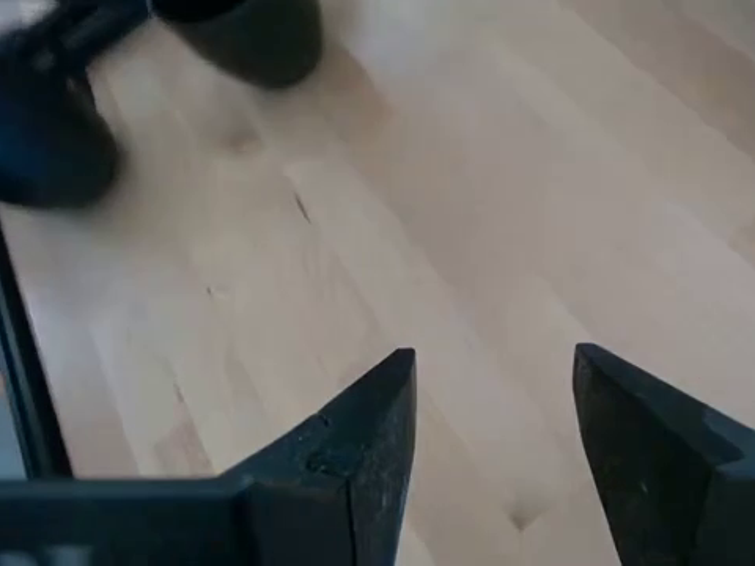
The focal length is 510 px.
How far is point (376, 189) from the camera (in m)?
0.354
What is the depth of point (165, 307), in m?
0.368
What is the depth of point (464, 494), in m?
0.278
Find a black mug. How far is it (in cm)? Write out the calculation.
Position in the image: (32, 148)
Endpoints: (33, 65), (33, 205)
Apparent span = 205 - 65 = 140 px
Actual span: about 10.0 cm
Distance from the camera = focal length * actual span / apparent span = 510 * 10.0 / 140 = 36.4 cm
